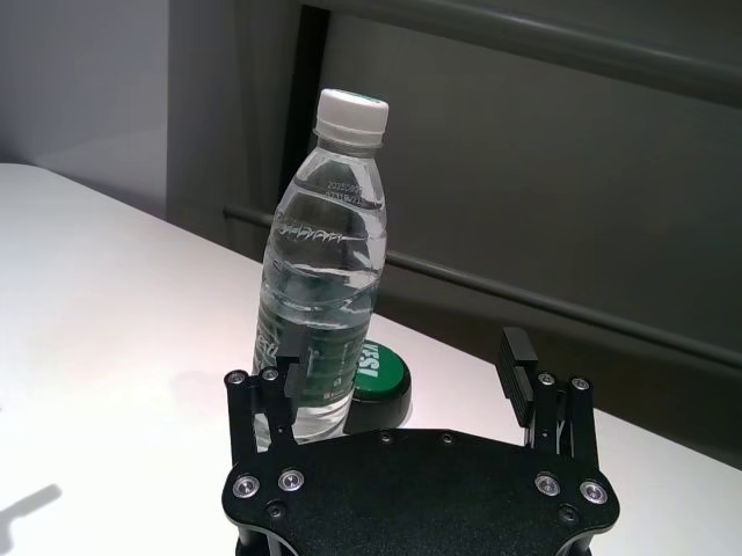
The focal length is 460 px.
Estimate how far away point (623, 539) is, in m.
0.30
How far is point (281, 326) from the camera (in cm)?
23.3
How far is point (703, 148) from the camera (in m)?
0.72
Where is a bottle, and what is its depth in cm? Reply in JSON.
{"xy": [322, 261], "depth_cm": 21.6}
